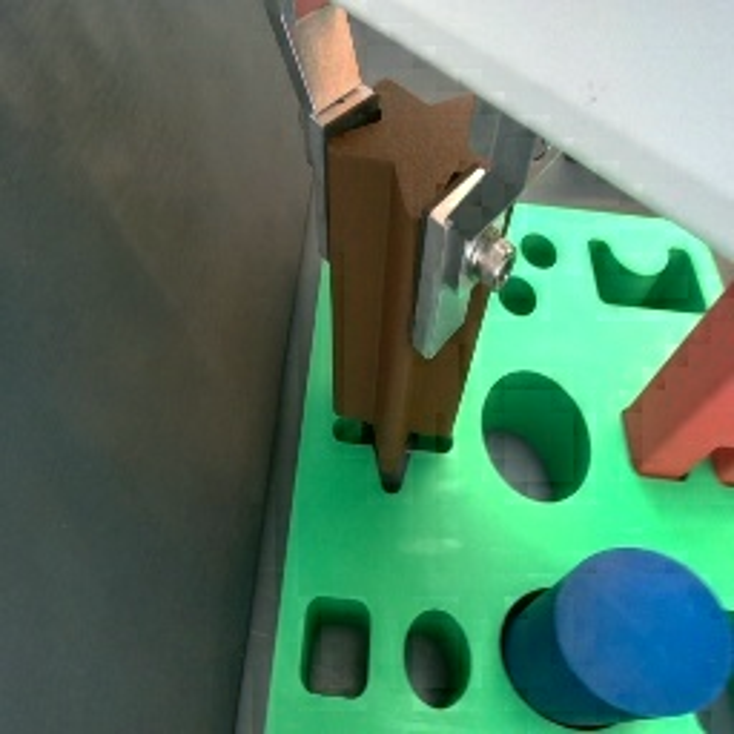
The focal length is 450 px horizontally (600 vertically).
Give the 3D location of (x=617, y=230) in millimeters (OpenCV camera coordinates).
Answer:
(159, -64, 272)

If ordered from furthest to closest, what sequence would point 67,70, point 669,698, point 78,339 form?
point 67,70 → point 78,339 → point 669,698

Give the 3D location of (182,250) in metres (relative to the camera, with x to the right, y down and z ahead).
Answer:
(-0.094, -0.048, 0.238)

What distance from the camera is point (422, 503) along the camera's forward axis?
0.201 metres

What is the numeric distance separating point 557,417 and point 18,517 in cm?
24.0

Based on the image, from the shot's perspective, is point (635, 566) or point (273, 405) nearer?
point (635, 566)

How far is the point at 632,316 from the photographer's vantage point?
245 mm

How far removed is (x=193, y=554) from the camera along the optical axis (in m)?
0.205

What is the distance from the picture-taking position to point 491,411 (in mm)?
246

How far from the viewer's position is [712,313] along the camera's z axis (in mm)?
165

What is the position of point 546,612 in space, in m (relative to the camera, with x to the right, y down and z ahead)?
(0.061, 0.059, 0.144)

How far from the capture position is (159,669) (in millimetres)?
182

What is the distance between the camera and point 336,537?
0.194 m

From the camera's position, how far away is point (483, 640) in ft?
0.583

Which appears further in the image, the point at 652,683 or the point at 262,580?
the point at 262,580

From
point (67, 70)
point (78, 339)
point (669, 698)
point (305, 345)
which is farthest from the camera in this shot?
point (305, 345)

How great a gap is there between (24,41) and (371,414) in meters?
0.196

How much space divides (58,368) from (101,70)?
0.399ft

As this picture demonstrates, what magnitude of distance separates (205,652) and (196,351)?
0.353 ft

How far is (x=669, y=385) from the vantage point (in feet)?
0.614

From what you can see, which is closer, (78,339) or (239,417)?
(78,339)

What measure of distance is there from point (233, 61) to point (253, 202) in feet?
0.261

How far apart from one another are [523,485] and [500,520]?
0.196ft
